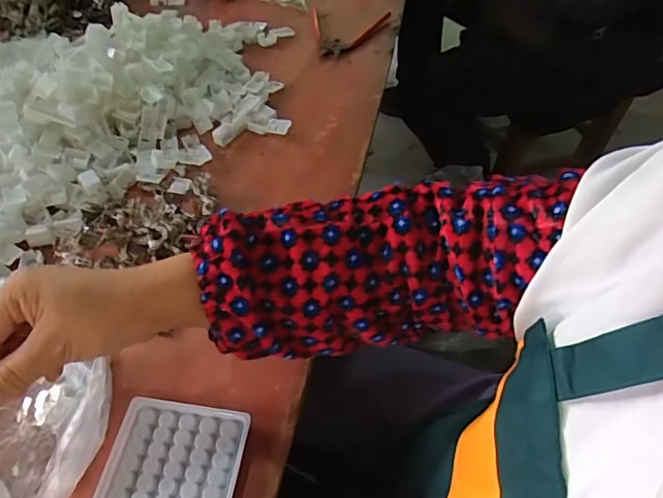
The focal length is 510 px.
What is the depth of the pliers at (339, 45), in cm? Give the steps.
Edges: (312, 19), (390, 20)
True size across the line of sight ≈ 11.5 cm
Size in the image = √((390 − 312)² + (20 − 19)²) = 78 px
Depth = focal length × true size ÷ size in the image = 510 × 11.5 ÷ 78 = 75.2 cm
